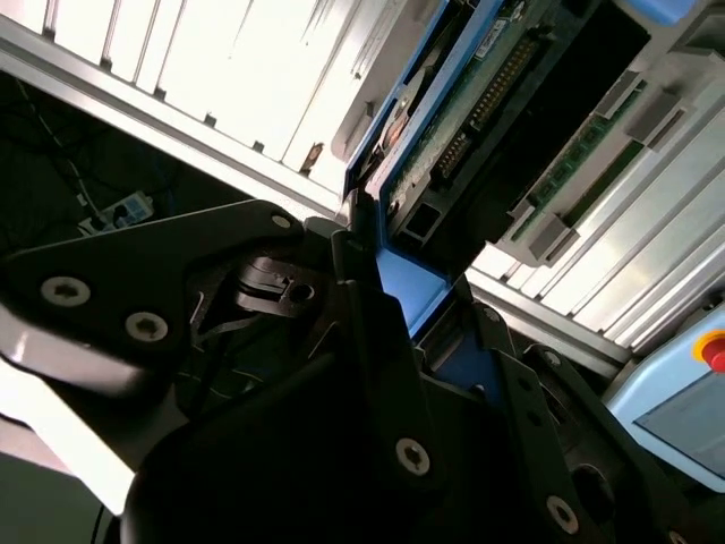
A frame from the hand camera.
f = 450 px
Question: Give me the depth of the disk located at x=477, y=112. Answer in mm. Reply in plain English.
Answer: In this image, the depth of the disk located at x=477, y=112 is roughly 120 mm.

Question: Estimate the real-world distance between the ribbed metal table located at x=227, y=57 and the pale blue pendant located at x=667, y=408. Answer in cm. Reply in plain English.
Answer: The 3D distance between the ribbed metal table located at x=227, y=57 and the pale blue pendant located at x=667, y=408 comes to 50.3 cm.

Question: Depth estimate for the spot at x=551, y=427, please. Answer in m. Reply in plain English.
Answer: Seen from the camera, the spot at x=551, y=427 lies at a depth of 0.087 m.

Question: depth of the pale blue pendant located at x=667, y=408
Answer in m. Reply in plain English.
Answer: In this image, the depth of the pale blue pendant located at x=667, y=408 is roughly 0.434 m.

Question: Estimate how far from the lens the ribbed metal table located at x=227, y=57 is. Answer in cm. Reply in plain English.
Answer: The depth of the ribbed metal table located at x=227, y=57 is 31.6 cm.

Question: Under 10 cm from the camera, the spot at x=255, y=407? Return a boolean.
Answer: True

